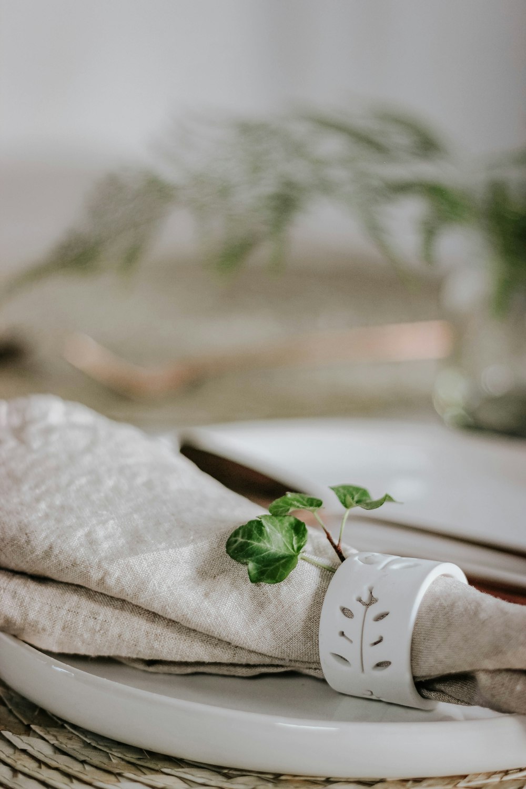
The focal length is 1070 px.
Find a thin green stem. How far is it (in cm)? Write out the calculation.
Position in the image: (330, 537)
Edge pixels: (314, 511), (344, 561)
Size in the image = sqrt((344 - 314)**2 + (561 - 511)**2) = 58 px
Actual size ~ 2.0 cm
Distance from the camera = focal length * actual size / size in the image = 1070 * 2.0 / 58 = 36.9 cm
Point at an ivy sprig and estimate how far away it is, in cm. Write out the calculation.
Position in the image: (292, 533)
Edge pixels: (235, 560), (388, 494)
Size in the image = sqrt((388 - 235)**2 + (560 - 494)**2) = 167 px
Actual size ~ 5.6 cm
Distance from the camera = focal length * actual size / size in the image = 1070 * 5.6 / 167 = 35.9 cm
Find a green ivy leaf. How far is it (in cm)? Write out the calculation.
Position in the image: (268, 547)
Edge pixels: (231, 558), (306, 534)
Size in the image = sqrt((306 - 231)**2 + (558 - 534)**2) = 79 px
Actual size ~ 2.6 cm
Distance from the camera = focal length * actual size / size in the image = 1070 * 2.6 / 79 = 35.2 cm
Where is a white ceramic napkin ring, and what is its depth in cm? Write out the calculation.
Position in the image: (376, 626)
Edge pixels: (360, 695), (390, 556)
Size in the image = sqrt((390 - 360)**2 + (695 - 556)**2) = 142 px
Actual size ~ 4.5 cm
Distance from the camera = focal length * actual size / size in the image = 1070 * 4.5 / 142 = 33.9 cm
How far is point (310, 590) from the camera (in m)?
0.358
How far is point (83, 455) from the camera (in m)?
0.423
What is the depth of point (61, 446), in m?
0.428
